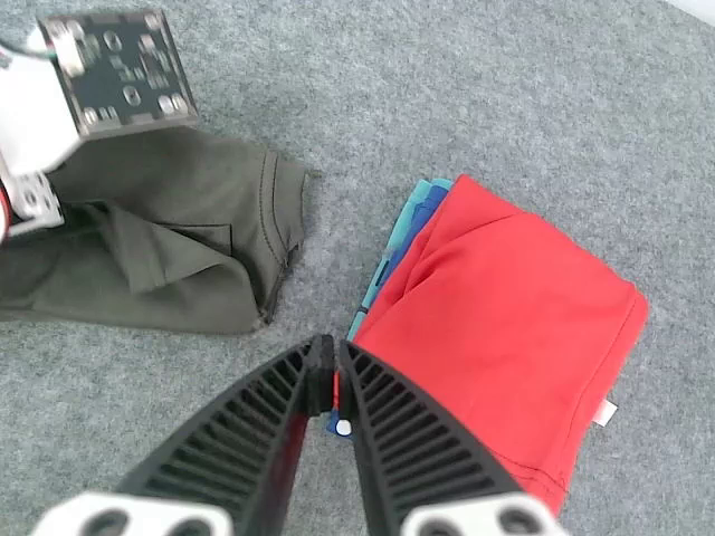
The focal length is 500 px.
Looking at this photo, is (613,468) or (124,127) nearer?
(124,127)

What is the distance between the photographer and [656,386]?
1.343 feet

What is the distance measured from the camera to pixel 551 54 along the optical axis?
419 millimetres

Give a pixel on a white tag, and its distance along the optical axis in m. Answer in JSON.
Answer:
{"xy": [606, 414], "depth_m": 0.295}

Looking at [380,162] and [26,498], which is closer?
[26,498]

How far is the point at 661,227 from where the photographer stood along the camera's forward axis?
17.12 inches

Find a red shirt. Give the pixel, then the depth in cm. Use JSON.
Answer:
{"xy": [502, 325], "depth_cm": 29.6}

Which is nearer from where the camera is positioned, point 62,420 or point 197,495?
point 197,495

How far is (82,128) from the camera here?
0.512 feet

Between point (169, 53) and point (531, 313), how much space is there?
0.231m

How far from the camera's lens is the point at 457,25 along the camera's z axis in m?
0.392

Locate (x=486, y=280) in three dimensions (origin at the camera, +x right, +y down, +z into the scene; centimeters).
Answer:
(6.9, 0.7, 29.5)

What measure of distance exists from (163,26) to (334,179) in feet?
0.594

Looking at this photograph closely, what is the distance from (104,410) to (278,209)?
154mm

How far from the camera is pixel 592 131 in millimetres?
423

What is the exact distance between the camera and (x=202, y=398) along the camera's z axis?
0.297 metres

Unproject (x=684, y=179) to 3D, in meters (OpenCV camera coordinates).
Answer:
(0.281, -0.080, 0.451)

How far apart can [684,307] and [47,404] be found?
471 mm

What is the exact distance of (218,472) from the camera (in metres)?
0.086
